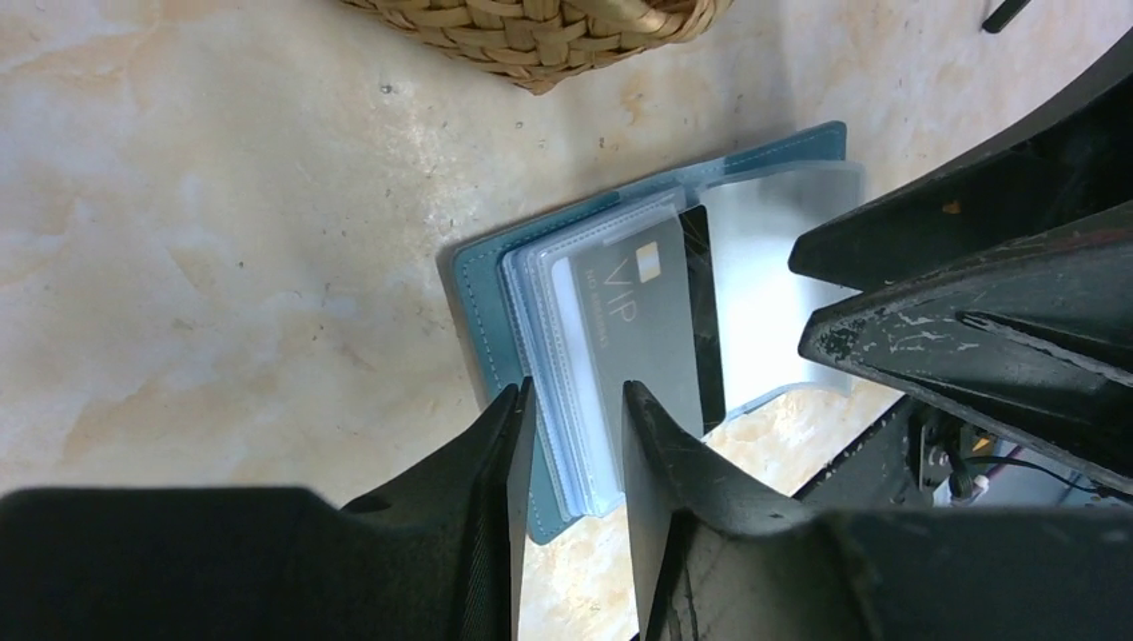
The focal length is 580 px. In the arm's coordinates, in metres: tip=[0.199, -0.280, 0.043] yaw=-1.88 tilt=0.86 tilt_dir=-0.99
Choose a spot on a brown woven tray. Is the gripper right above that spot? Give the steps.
Brown woven tray: pixel (532, 40)
Going straight down, the gripper lands at: (537, 376)
Offset right in the image ≈ -0.019 m
Offset up in the image ≈ 0.080 m
Image right, in the arm's axes = (cos(yaw), sin(yaw)) = (cos(-1.88), sin(-1.88)) = (-0.304, -0.953)
Image up, in the arm's axes = (-sin(yaw), cos(yaw)) = (0.953, -0.304)
Move = offset right · image right + offset up · image up = -0.019 · (-0.304, -0.953) + 0.080 · (0.953, -0.304) = (0.082, -0.006) m
New position = tip + move = (0.199, -0.280) + (0.082, -0.006) = (0.281, -0.286) m
Distance to move = √(0.082² + (-0.006)²) = 0.082 m
Lined up (within 0.02 m)? 0.082 ≥ 0.02, so no
